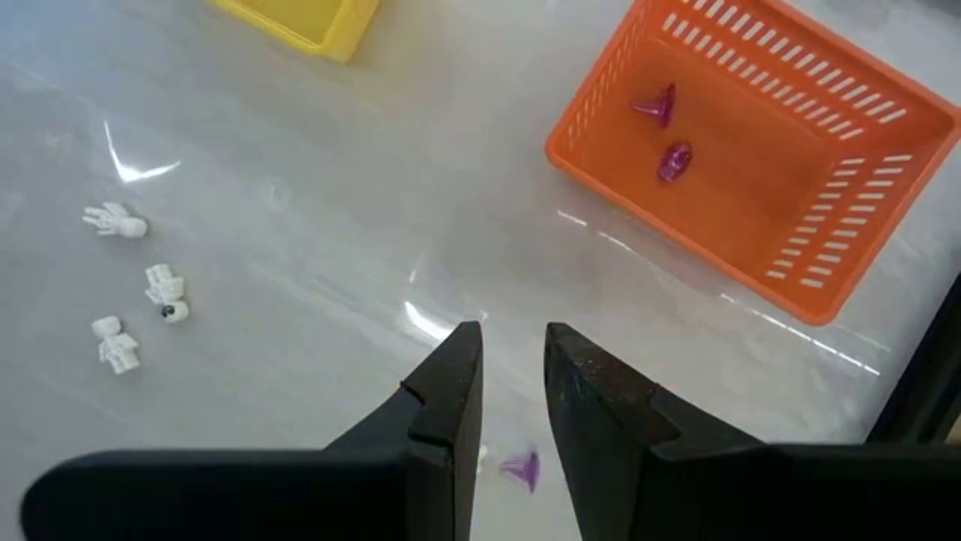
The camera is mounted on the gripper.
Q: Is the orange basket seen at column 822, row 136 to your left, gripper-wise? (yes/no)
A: No
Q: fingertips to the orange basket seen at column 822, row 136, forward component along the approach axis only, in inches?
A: Approximately 7.0 in
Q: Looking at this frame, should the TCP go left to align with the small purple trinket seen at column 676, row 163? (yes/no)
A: No
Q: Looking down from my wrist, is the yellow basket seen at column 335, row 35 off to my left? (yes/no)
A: Yes
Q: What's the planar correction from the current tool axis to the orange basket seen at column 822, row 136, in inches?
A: Right: 7.0 in, up: 1.2 in
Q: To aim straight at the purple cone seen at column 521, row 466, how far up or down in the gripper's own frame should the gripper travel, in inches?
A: Down: 6.1 in
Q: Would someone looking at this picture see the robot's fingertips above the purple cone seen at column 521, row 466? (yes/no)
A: Yes
